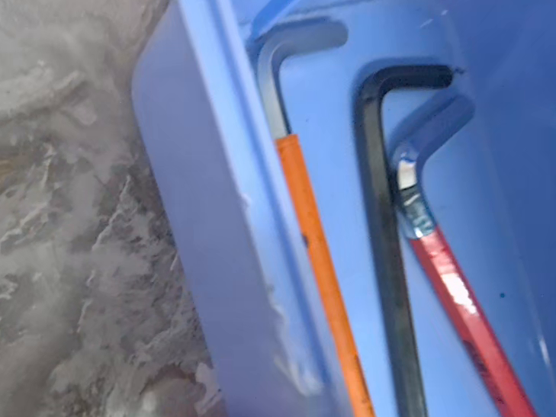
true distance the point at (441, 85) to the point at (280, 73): 7.1 cm
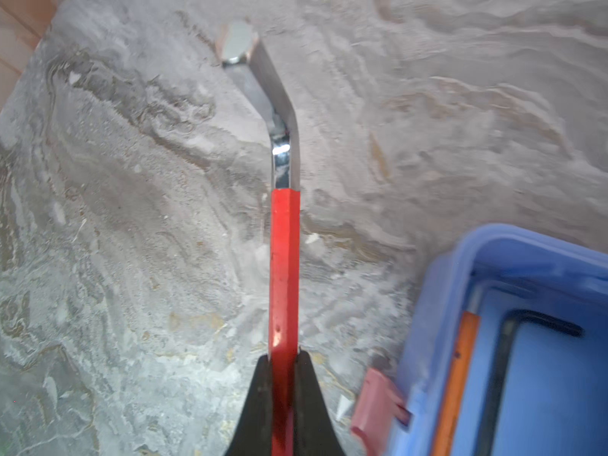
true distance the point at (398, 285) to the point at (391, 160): 10.7 cm
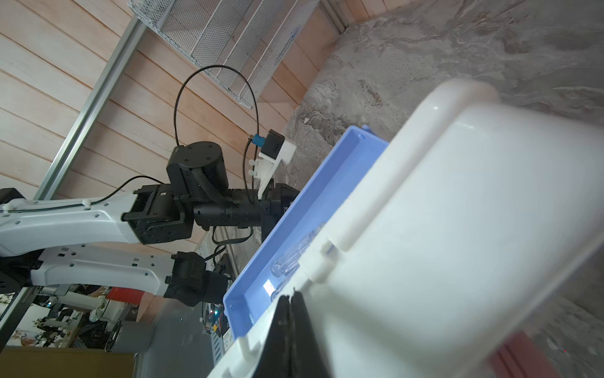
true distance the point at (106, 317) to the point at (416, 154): 143.2 cm
